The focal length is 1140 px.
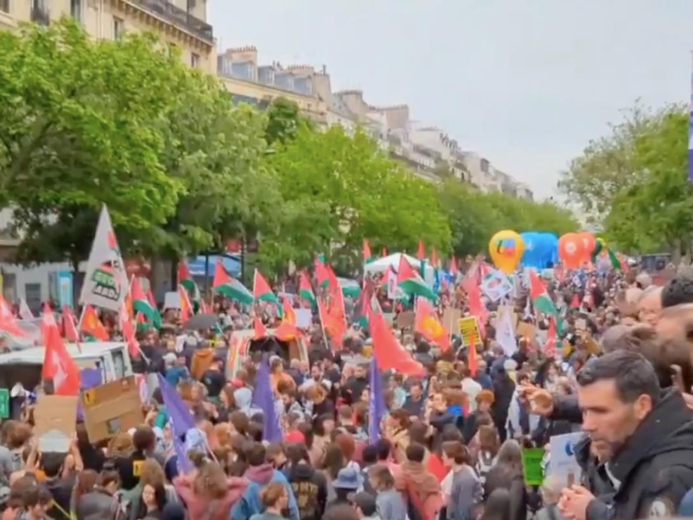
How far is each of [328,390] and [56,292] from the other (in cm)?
3008

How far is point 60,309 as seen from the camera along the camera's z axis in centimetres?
3227

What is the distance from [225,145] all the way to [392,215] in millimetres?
17379

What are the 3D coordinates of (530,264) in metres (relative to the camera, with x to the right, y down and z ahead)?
(9.87, 0.26, 60.81)

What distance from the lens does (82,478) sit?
7869mm

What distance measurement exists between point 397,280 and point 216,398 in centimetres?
1274

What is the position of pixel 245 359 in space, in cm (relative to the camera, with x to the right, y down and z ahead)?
(-139, 137, 1579)

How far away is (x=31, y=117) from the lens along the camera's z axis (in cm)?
2941

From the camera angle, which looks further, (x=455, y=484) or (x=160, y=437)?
(x=160, y=437)

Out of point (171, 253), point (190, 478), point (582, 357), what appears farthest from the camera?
point (171, 253)

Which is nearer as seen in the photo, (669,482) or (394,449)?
(669,482)

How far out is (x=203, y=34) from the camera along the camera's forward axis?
6026cm

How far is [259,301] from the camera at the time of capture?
78.1ft

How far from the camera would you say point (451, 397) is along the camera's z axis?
36.3ft

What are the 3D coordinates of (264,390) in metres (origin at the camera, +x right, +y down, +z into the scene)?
(-0.74, 1.18, 10.31)

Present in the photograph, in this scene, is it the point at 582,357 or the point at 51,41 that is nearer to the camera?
the point at 582,357

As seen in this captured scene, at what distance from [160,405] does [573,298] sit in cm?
2059

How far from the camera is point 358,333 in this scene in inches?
805

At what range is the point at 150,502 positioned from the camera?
302 inches

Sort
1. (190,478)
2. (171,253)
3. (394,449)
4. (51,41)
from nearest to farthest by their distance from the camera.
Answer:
(190,478) < (394,449) < (51,41) < (171,253)

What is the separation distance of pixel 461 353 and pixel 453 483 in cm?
789

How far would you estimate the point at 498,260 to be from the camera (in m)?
52.4

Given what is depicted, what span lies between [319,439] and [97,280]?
7.70 meters
